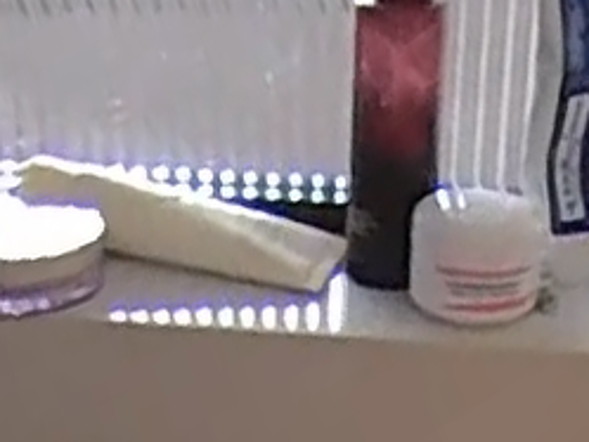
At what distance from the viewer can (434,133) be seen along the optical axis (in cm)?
62.9

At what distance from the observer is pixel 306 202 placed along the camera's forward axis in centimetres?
69.3

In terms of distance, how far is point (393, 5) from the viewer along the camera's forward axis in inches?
24.25

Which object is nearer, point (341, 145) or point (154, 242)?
point (154, 242)

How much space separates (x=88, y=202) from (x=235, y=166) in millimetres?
80

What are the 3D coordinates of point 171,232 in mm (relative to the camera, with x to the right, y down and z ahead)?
(-57, 5, 654)

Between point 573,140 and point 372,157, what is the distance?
0.09 meters

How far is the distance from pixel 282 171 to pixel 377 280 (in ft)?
0.32

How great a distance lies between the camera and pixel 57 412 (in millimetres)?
634

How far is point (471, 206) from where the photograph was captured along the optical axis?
62.6 cm

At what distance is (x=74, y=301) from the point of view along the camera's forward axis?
2.048ft

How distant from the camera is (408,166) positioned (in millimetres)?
641

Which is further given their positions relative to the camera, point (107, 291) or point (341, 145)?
point (341, 145)

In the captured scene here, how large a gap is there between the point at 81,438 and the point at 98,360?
41 mm

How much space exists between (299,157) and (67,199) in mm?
121

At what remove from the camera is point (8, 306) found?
614 millimetres

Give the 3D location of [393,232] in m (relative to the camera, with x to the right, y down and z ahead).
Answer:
(0.045, 0.005, 0.644)

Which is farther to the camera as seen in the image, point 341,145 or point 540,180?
point 341,145

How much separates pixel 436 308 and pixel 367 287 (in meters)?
0.04

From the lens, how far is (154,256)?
64.3 cm

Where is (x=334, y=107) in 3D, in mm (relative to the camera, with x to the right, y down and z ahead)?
(20, -57, 713)
